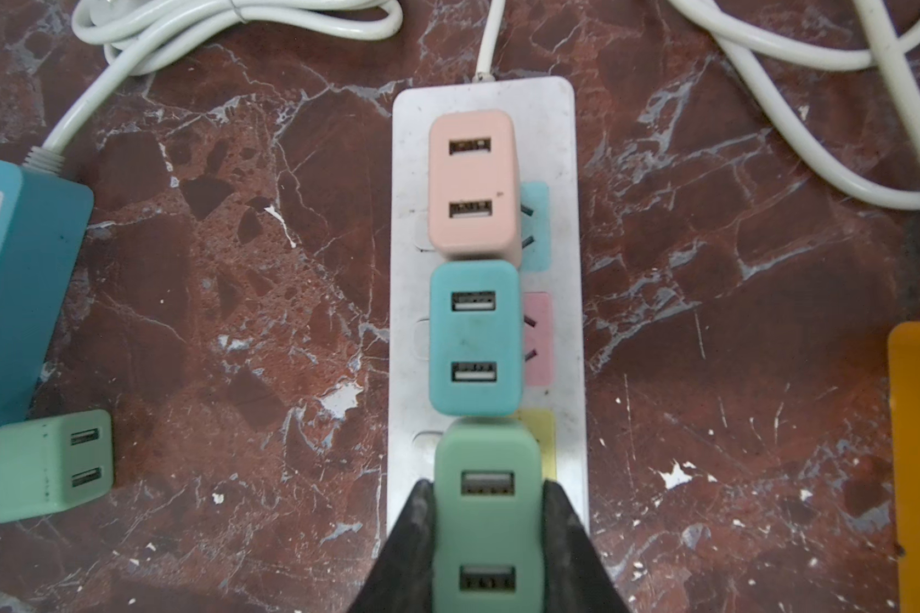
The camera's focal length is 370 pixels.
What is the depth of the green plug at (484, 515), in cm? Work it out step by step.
True span ≈ 2.3 cm
Edges: (436, 515), (541, 515)
Apparent span = 541 - 436 = 105 px
Distance from the camera = focal length * true span / apparent span = 370 * 2.3 / 105 = 8.1 cm
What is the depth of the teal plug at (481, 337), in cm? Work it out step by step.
True span ≈ 2.5 cm
Edges: (430, 337), (522, 338)
Apparent span = sqrt((522 - 430)^2 + (338 - 337)^2) = 92 px
Distance from the camera = focal length * true span / apparent span = 370 * 2.5 / 92 = 10.1 cm
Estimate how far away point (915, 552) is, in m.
0.14
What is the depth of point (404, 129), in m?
0.16
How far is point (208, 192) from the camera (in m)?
0.20
